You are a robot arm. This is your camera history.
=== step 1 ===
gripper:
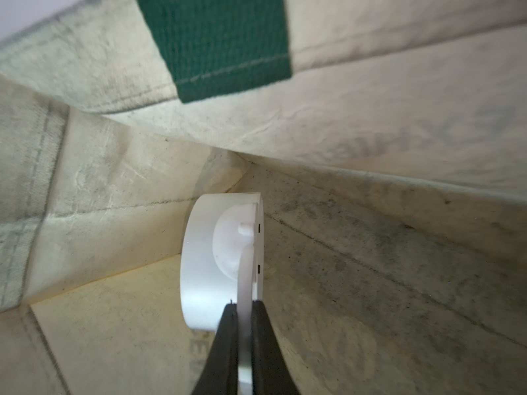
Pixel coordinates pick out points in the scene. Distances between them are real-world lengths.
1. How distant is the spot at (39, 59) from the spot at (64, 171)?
about 0.053 m
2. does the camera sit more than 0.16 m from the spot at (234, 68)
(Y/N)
N
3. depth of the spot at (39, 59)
about 0.068 m
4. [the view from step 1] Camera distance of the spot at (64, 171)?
about 0.103 m
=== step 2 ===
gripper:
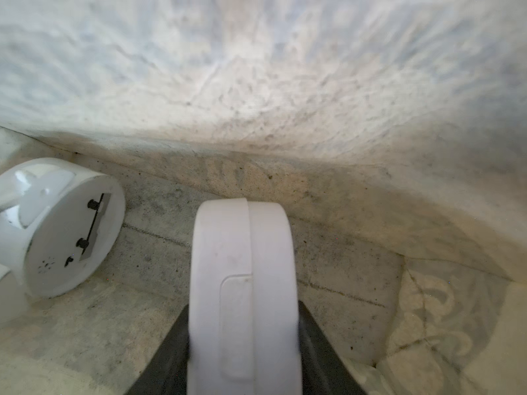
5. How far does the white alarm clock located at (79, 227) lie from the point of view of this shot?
about 0.152 m
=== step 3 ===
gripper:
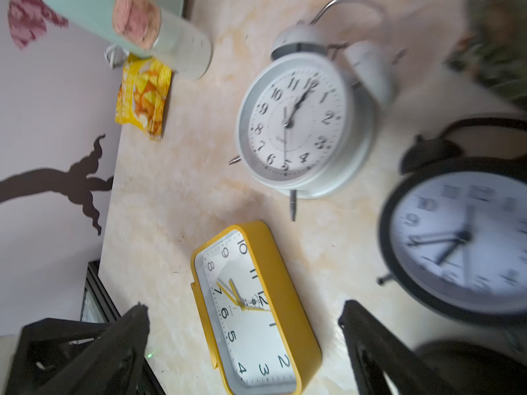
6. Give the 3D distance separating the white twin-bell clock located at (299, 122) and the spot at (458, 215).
about 0.113 m
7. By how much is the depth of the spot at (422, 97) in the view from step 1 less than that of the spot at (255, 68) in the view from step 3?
0.195 m
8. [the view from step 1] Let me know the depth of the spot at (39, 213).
about 0.101 m
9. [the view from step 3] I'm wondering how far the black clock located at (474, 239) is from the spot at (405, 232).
about 0.031 m
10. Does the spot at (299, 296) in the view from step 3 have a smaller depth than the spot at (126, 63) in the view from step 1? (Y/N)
N
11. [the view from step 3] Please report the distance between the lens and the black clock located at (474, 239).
about 0.134 m
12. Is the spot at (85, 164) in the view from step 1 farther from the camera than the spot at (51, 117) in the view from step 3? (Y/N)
N
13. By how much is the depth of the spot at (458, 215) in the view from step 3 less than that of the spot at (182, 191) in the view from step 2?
0.064 m
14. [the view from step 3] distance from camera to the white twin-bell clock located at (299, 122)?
about 0.178 m
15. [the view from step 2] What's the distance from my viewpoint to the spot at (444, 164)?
about 0.086 m
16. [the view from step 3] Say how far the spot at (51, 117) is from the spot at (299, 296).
about 0.575 m
